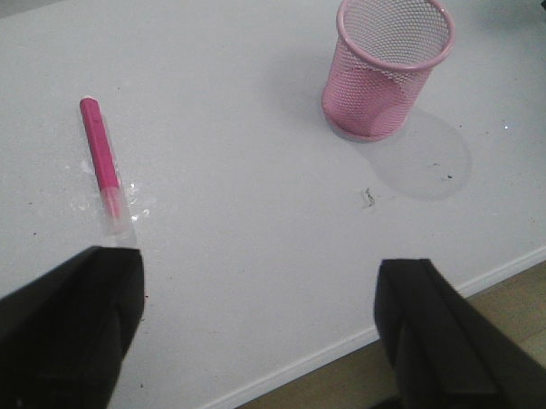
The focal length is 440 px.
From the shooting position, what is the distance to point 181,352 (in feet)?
1.05

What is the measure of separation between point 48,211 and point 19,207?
0.076ft

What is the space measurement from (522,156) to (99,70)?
39.6cm

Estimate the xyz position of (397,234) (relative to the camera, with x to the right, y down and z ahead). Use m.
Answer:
(0.100, 0.024, 0.364)

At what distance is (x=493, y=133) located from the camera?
408 mm

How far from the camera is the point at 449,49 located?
0.31 metres

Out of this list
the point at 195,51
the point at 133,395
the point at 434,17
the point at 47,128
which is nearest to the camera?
the point at 133,395

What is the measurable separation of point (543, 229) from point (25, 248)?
0.41 m

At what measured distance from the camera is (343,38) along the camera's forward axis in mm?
314

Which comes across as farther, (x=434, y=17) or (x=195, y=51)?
(x=195, y=51)

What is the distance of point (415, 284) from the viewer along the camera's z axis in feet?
0.32

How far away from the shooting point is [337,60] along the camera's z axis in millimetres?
345

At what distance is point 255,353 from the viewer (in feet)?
1.05

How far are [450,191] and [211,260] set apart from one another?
8.24 inches

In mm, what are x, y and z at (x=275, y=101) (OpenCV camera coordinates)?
(3, -96, 410)

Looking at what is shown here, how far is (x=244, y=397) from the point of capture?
0.31m

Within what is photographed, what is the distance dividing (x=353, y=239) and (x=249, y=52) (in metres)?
0.21

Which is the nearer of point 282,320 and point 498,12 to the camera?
point 282,320

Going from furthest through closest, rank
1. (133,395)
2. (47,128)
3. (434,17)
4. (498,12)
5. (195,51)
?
(498,12), (195,51), (47,128), (434,17), (133,395)

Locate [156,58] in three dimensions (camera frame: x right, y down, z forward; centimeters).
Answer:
(-11.3, -14.2, 42.4)

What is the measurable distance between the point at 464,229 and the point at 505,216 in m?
0.04

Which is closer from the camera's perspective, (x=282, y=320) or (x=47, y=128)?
(x=282, y=320)

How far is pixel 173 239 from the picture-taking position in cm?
35.2
